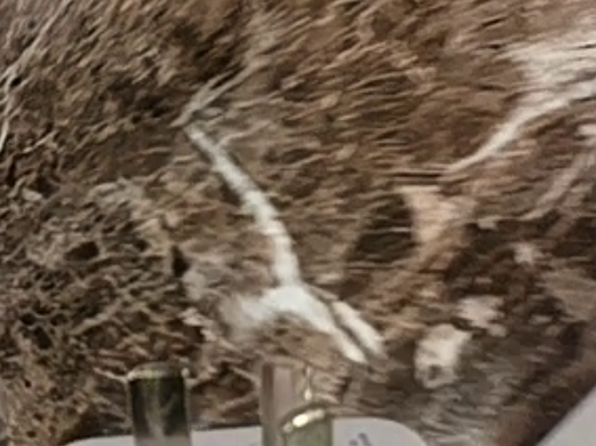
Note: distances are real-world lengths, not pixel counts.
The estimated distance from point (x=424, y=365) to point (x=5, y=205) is 11 centimeters.
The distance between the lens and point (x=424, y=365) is 18 centimeters.
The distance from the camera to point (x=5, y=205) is 16 centimeters.
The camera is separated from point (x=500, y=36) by 18 centimeters.
